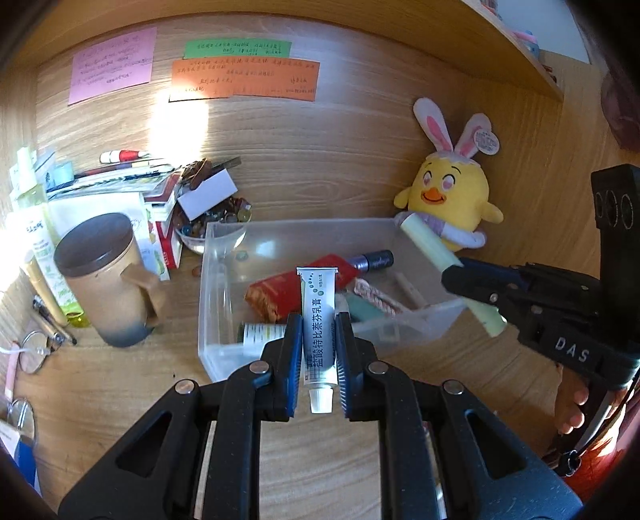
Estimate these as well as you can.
Operator: Tell which is farther away: the point at (343, 441) or the point at (466, 209). Reply in plain English.
Robot: The point at (466, 209) is further.
Operator: Can you tell how far the point at (316, 314) is from the camera? Reply in plain English.
Robot: It's roughly 4.8 inches from the lens.
Operator: camera to the point at (441, 207) distance pls
Reply in plain English.
Robot: The camera is 13.8 inches from the point at (441, 207).
